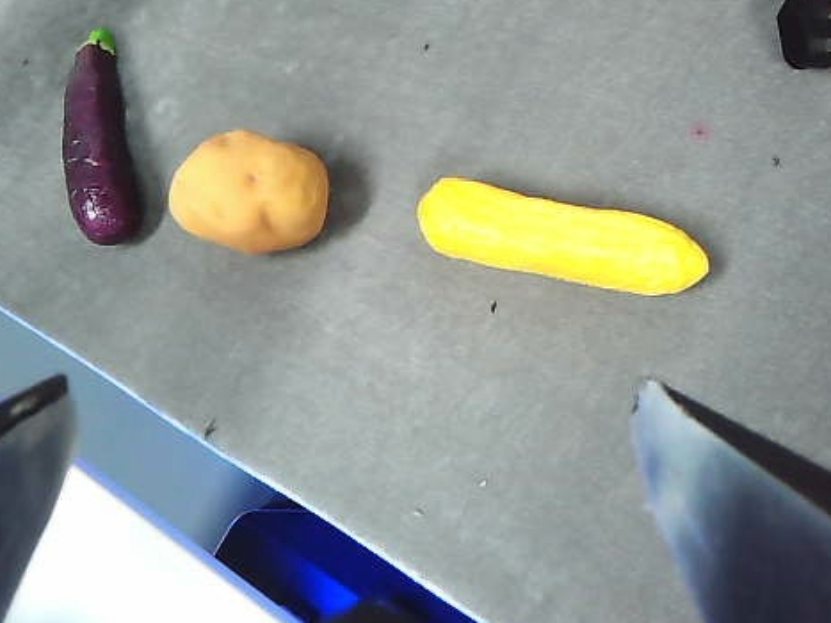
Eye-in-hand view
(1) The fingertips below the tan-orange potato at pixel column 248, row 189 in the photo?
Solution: Yes.
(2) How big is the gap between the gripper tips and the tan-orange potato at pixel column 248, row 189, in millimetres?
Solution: Roughly 282 mm.
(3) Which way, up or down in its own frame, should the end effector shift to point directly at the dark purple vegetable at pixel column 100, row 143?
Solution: Down.
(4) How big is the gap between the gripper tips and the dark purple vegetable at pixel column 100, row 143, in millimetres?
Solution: Roughly 387 mm.
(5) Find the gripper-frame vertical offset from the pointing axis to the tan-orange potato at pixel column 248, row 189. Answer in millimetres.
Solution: Down: 50 mm.
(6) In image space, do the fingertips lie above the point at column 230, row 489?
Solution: Yes.
